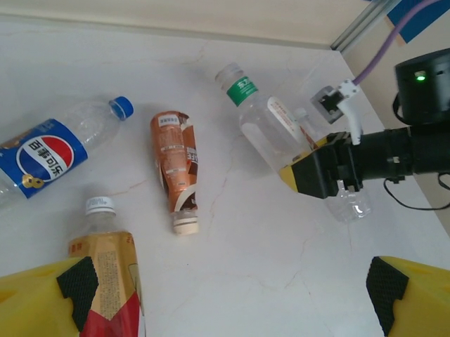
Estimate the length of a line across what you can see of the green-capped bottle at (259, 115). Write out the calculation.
Real span ≈ 6.6 cm
Opposite edges: (242, 130), (279, 100)
Apparent span = √((279 - 242)² + (130 - 100)²) = 48 px
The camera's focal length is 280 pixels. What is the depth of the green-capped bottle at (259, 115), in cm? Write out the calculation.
Depth = focal length · real span / apparent span = 280 · 6.6 / 48 = 38.5 cm
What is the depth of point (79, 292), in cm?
8.6
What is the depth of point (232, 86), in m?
0.383
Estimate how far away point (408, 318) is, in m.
0.073
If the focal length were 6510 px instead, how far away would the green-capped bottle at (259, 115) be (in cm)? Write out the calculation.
Depth = focal length · real span / apparent span = 6510 · 6.6 / 48 = 895.1 cm
